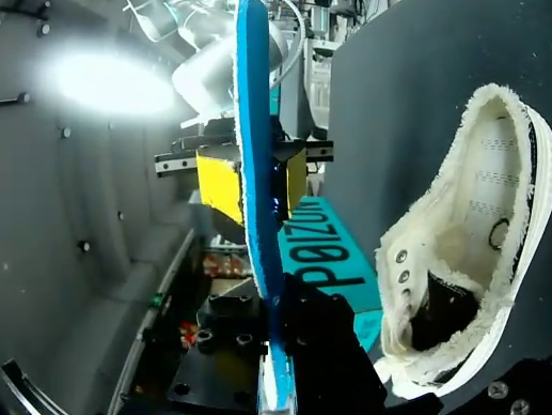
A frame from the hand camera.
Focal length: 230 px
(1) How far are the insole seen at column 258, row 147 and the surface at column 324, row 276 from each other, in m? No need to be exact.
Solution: 0.29 m
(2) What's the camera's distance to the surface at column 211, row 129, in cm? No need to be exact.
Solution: 16 cm
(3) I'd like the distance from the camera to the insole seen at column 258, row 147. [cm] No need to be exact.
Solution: 7 cm
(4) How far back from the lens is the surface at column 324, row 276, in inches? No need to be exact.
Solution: 12 in
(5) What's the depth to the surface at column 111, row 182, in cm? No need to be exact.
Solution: 265 cm
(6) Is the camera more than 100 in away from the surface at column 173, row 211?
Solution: yes
